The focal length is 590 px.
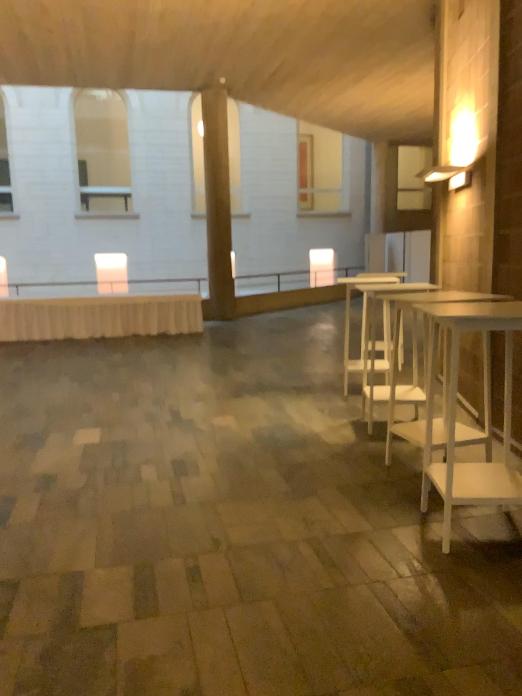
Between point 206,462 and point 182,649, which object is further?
point 206,462

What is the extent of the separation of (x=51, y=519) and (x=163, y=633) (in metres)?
1.27

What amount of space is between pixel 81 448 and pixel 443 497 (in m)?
2.71

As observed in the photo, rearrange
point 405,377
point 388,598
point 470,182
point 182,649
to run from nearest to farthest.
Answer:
point 182,649 < point 388,598 < point 405,377 < point 470,182

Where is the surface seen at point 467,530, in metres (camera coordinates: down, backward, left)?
(0.99, -3.05, -1.08)

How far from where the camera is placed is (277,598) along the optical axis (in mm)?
2514

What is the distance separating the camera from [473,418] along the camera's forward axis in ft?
12.5

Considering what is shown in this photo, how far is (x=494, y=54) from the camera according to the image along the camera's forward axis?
4.26 metres

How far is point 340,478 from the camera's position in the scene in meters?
3.80

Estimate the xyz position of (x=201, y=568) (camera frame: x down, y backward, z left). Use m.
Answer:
(1.07, -2.75, 0.28)

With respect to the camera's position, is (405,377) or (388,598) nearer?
(388,598)

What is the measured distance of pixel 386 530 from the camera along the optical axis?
310 centimetres

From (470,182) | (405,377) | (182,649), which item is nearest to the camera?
(182,649)

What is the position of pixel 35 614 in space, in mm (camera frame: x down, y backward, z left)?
(1144, -2443, 937)

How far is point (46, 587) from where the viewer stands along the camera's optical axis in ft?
8.66

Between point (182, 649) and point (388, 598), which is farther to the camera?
point (388, 598)

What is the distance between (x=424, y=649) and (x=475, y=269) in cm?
324

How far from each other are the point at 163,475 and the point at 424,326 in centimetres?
195

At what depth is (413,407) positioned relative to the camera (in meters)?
3.93

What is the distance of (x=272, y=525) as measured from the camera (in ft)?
10.4

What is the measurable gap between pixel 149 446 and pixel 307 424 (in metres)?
1.33

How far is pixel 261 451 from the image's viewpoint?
14.3 ft

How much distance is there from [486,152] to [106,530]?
3.78 meters
